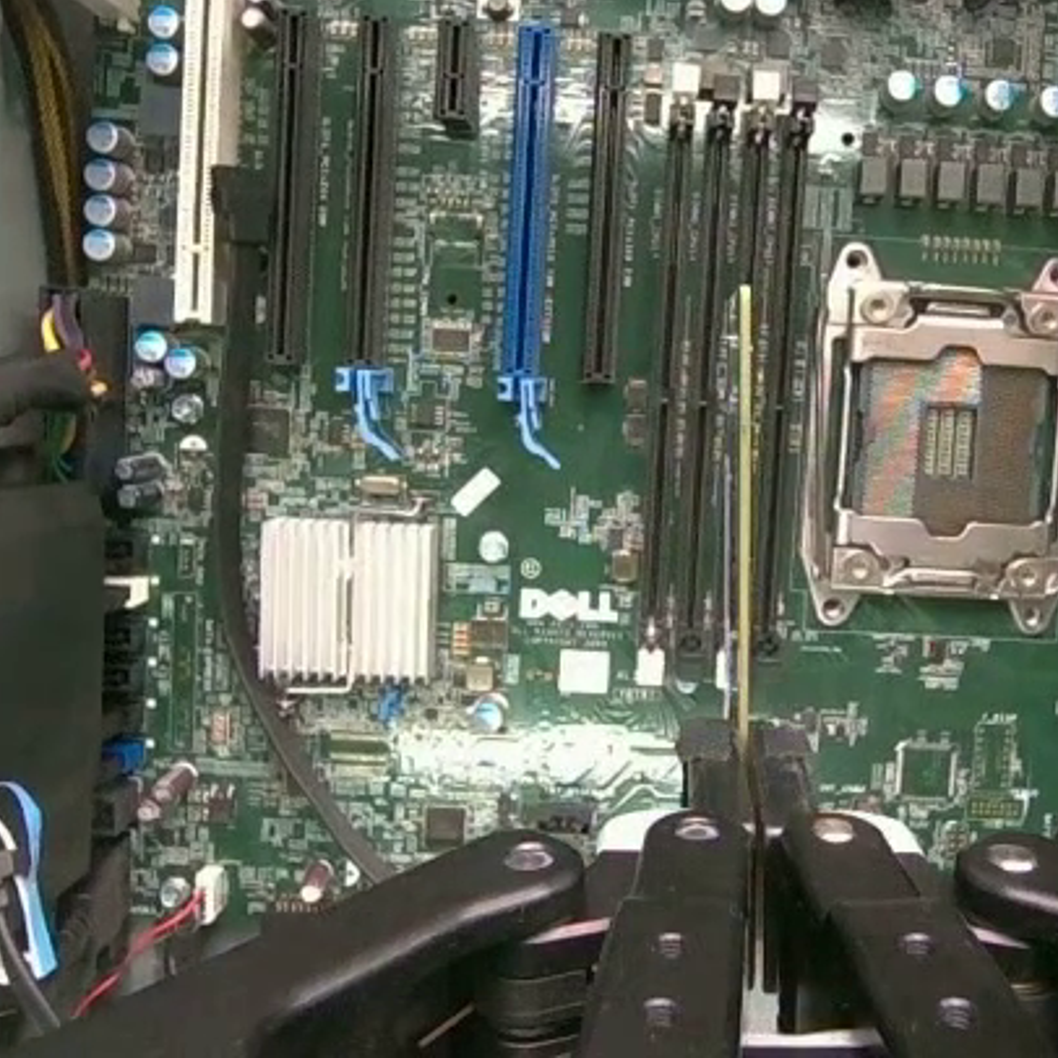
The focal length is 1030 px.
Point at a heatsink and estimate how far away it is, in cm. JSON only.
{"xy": [347, 621], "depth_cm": 27.0}
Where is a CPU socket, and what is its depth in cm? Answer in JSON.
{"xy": [949, 420], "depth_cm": 27.9}
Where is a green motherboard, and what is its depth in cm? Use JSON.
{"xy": [960, 720], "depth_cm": 28.7}
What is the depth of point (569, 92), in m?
0.272
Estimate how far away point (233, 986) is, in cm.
7.9
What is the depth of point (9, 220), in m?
0.247
